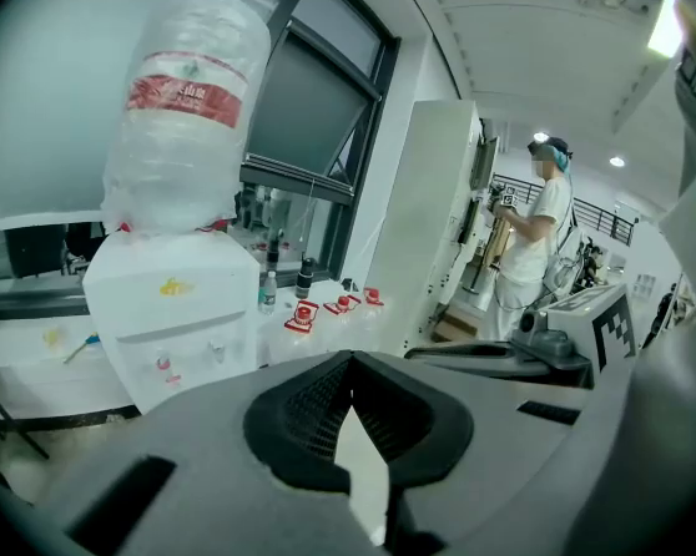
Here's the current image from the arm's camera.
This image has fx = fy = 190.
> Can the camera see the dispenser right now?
Yes
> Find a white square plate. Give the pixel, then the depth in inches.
This image doesn't seem to have a white square plate in it.
